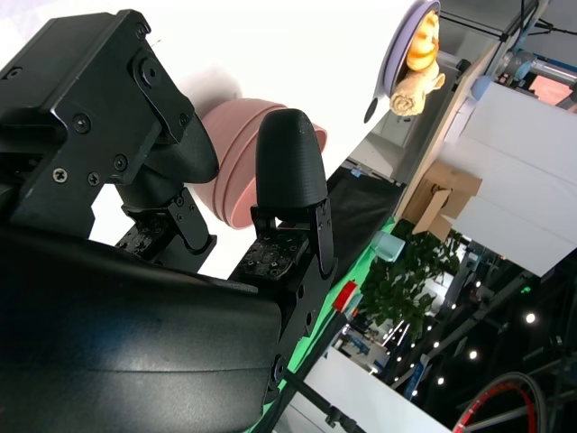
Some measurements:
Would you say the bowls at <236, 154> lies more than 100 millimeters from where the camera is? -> yes
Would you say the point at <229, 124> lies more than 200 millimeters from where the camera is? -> yes
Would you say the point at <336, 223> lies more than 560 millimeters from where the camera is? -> yes
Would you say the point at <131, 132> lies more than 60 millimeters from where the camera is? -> yes
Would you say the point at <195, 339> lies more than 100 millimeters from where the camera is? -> no
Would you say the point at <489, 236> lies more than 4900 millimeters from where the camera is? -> no
